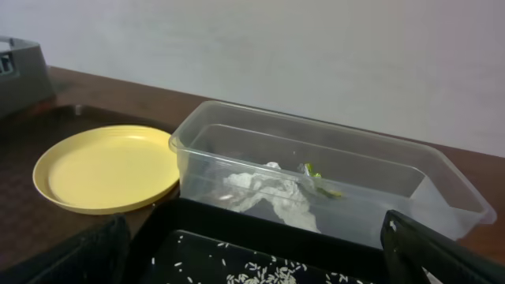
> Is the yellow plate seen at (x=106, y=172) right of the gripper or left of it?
left
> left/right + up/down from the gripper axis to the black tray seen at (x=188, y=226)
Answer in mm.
69 left / 130 down
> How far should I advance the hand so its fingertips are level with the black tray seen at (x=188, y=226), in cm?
14
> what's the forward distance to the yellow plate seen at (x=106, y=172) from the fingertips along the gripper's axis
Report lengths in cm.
22
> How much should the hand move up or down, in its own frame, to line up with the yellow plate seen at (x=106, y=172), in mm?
111 down
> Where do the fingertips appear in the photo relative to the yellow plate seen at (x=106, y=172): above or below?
below
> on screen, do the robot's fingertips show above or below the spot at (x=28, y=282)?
above
